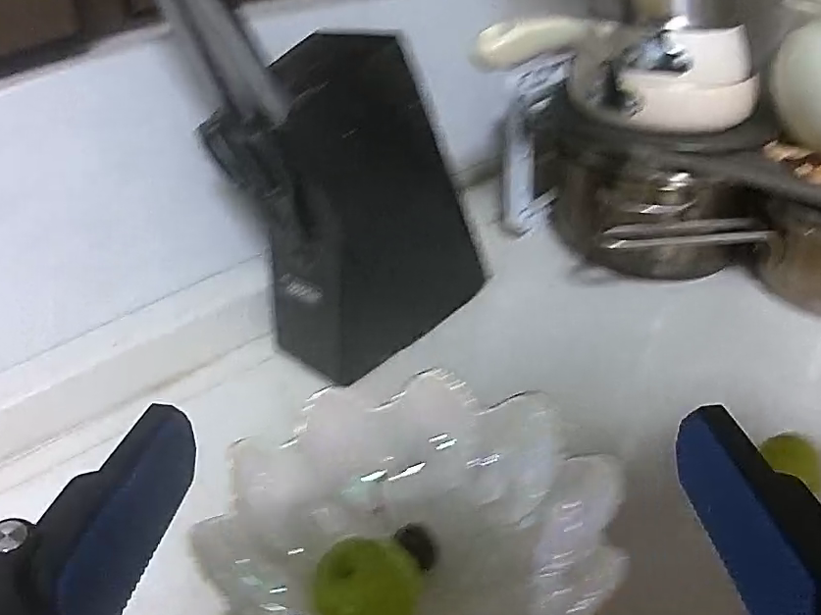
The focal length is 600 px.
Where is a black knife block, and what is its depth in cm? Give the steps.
Position in the image: (374, 258)
Edges: (289, 50), (397, 350)
Size in the image = sqrt((397 - 289)**2 + (350 - 50)**2) = 319 px
Actual size ~ 23.0 cm
Distance = focal length * actual size / size in the image = 600 * 23.0 / 319 = 43.3 cm
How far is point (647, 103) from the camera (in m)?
0.457
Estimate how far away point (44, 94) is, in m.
0.318
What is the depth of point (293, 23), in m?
0.426
